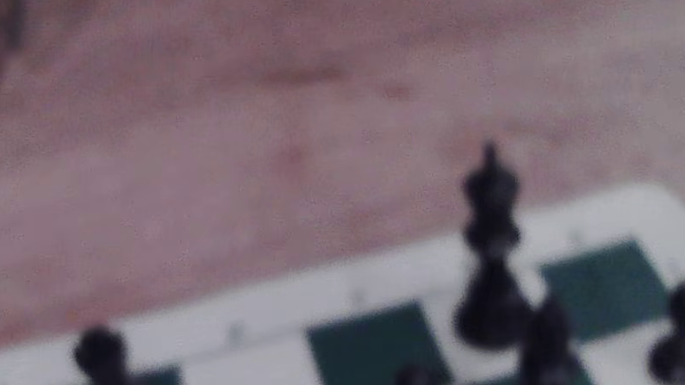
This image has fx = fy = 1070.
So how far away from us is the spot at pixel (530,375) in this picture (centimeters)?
26.9
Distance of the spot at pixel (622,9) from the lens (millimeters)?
440
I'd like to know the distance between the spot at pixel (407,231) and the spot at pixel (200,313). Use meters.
0.072
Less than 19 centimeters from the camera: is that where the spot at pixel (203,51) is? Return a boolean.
false
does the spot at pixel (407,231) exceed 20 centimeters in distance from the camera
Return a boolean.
true
